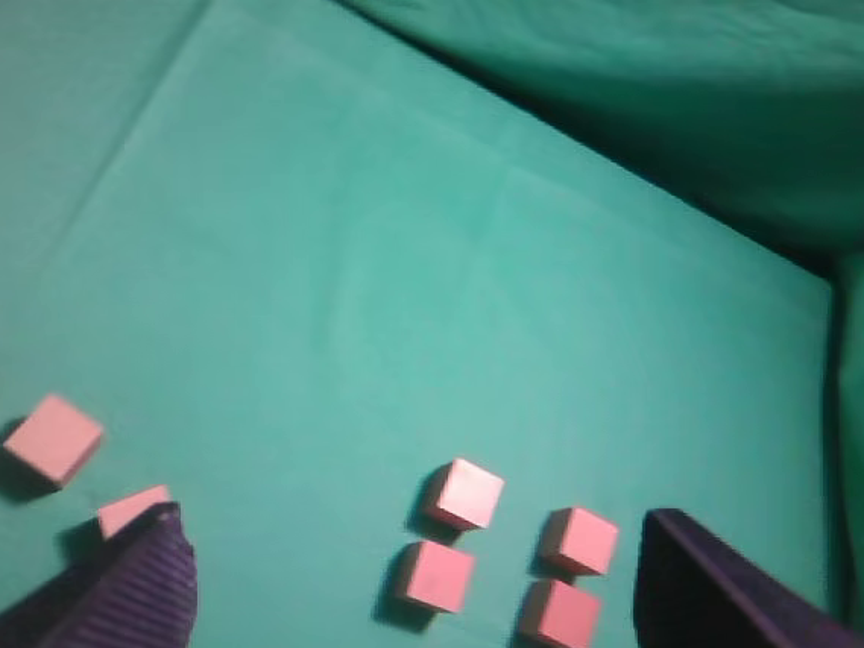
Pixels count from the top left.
**Question:** Jaw opening for the pink cube near (56,439)?
**Answer:** I'd put it at 1.3 in.

**Question:** the depth at the pink cube near (56,439)?
**Answer:** I'd say 13.8 in.

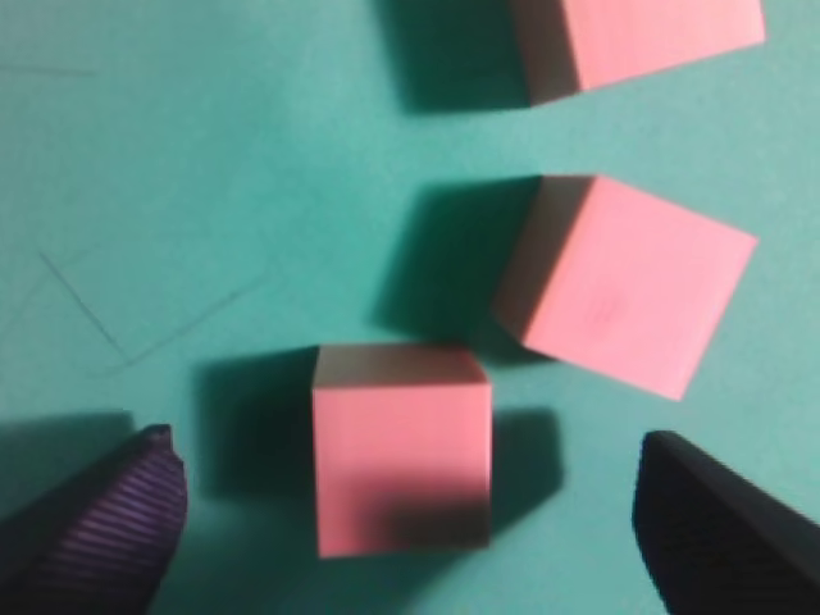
**Question:** the depth at the pink cube near (619,282)?
**Answer:** I'd say 4.1 in.

